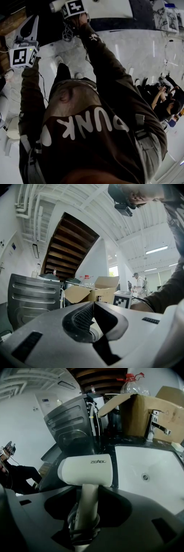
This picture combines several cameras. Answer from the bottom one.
**Question:** From the camera's point of view, is the ridged metal cabinet at (72, 421) or point (43, 439) farther away? Answer in a sentence.
**Answer:** Seen from the camera, of point (43, 439) and the ridged metal cabinet at (72, 421) the further one is point (43, 439).

**Question:** Is point (49, 457) in excess of 300 centimetres from the lens? Yes or no?
**Answer:** no

**Question:** In this picture, how far from the camera is point (84, 436)? Answer in a sentence.
**Answer:** In camera coordinates, point (84, 436) has a depth of 50.3 centimetres.

**Question:** What depth does the camera see point (46, 430) at? Answer in a sentence.
**Answer:** Along the camera's viewing axis, point (46, 430) is 136.1 centimetres out.

**Question:** Identify whichever of point (54, 435) and point (37, 454) lies farther from the camera. Answer in a sentence.
**Answer:** Between point (54, 435) and point (37, 454), the more distant from the lens is point (37, 454).

**Question:** Is point (57, 433) more than 40 centimetres from where the picture was taken? Yes or no?
**Answer:** yes

